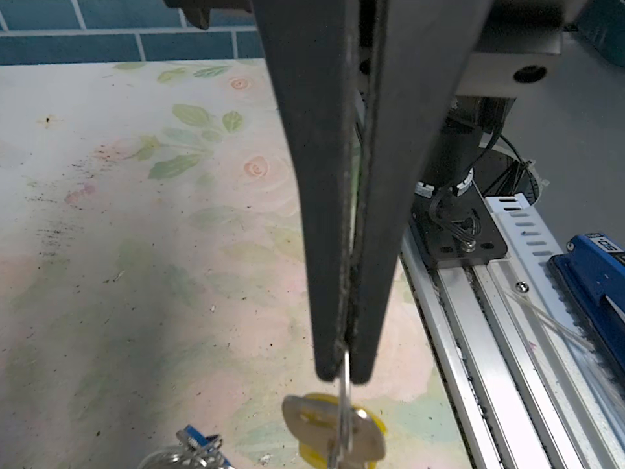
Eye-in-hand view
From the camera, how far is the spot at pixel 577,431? Depth: 260 mm.
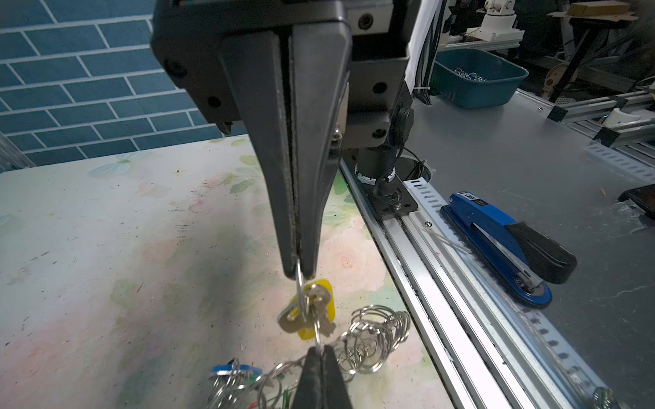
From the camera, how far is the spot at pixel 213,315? Depth: 267 mm.
